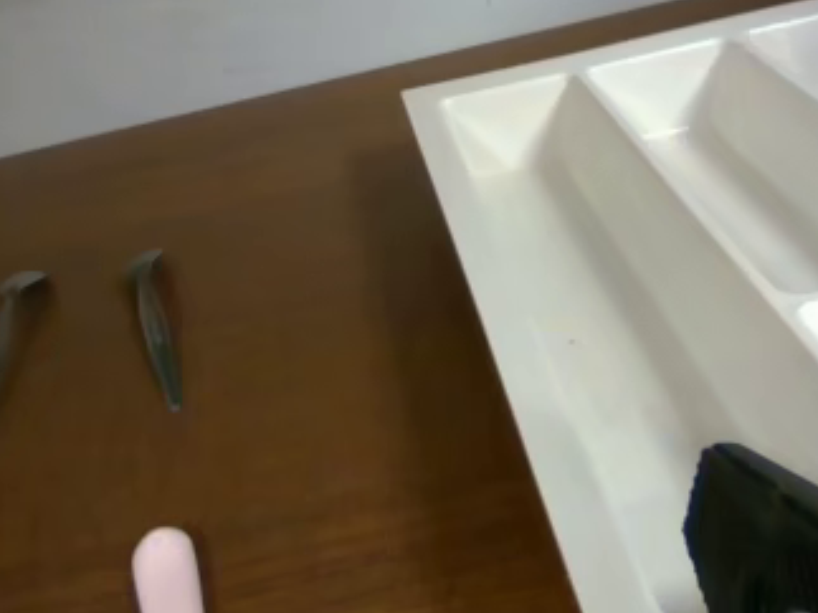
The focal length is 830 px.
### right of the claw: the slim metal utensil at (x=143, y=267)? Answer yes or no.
No.

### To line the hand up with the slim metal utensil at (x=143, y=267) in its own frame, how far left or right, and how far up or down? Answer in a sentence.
Shift 9.1 centimetres left and 16.1 centimetres down.

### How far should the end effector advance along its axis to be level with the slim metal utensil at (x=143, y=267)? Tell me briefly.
Approximately 32.2 centimetres.

